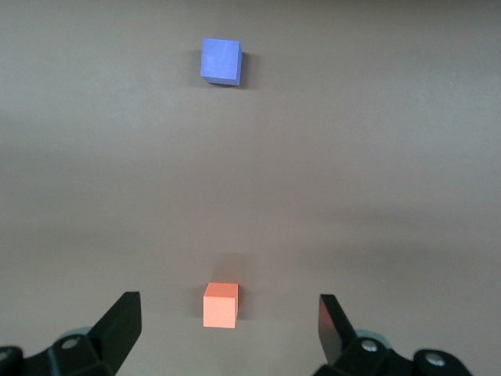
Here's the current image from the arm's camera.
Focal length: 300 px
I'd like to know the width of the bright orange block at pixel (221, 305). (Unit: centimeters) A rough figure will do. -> Maybe 7 cm.
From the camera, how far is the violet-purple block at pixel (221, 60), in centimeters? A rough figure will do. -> 49 cm or so.
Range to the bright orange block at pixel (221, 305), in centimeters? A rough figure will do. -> Close to 57 cm.
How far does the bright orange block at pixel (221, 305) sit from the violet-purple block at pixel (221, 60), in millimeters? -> About 435 mm, straight-line.
